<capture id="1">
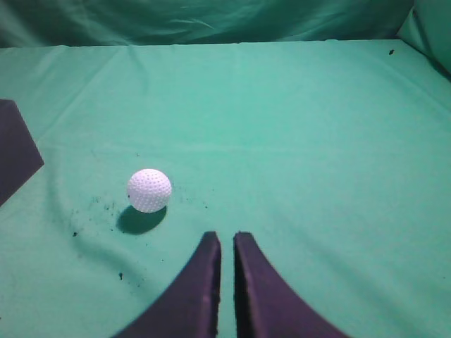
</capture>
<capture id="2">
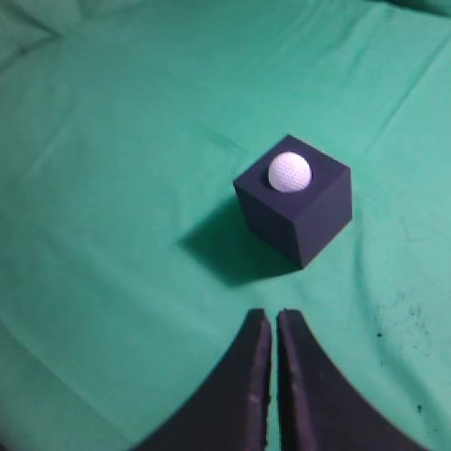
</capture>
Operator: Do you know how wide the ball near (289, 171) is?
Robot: 0.039 metres
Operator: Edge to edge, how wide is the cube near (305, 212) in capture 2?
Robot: 0.109 metres
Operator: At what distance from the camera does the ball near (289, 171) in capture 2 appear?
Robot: 0.412 metres
